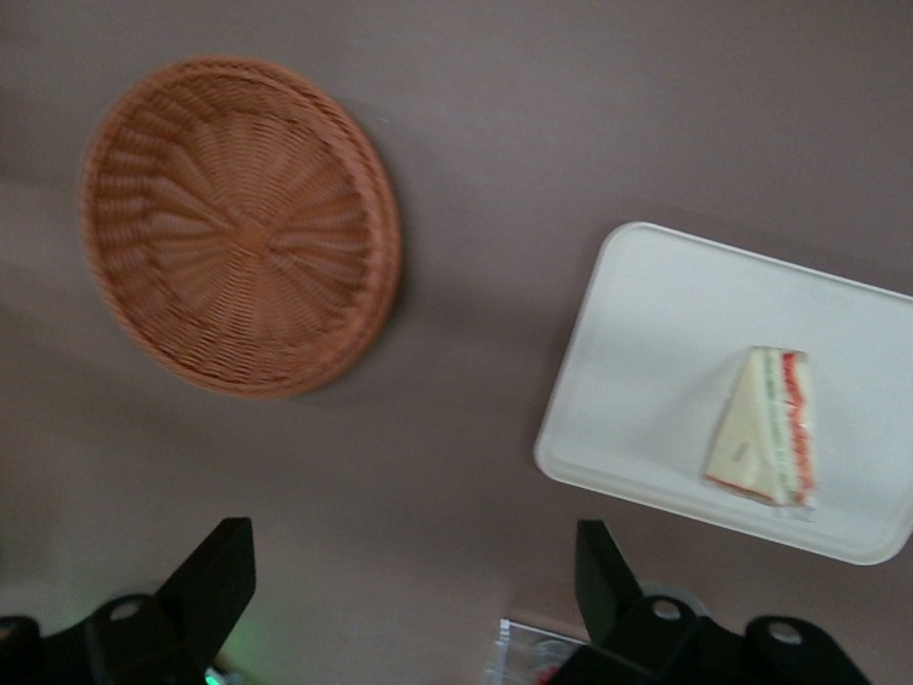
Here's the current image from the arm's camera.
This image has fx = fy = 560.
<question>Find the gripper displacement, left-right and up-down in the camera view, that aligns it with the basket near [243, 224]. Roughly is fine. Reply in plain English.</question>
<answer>That's 19cm to the left and 11cm up.</answer>
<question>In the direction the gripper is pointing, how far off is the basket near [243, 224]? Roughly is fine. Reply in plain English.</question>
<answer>38cm forward.</answer>
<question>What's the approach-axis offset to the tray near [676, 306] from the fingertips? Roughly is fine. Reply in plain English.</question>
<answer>Close to 36cm.</answer>
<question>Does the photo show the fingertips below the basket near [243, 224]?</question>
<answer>Yes.</answer>
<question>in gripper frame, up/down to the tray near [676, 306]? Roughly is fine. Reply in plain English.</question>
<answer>Looks like 3cm up.</answer>
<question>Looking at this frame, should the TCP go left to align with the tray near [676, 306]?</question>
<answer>no</answer>
